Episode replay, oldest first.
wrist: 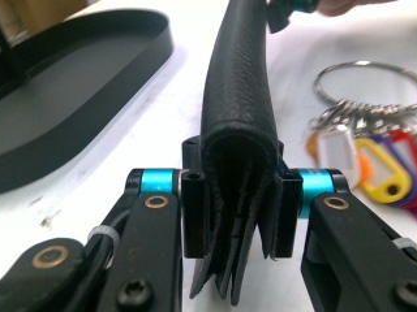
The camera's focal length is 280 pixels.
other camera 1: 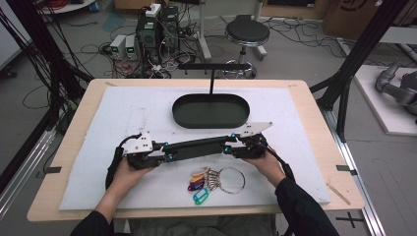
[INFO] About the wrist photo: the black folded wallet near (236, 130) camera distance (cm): 7
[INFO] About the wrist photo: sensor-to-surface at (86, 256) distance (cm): 6
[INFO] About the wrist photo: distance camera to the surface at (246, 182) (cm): 8
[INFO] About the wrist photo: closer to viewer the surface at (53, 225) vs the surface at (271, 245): surface at (271, 245)
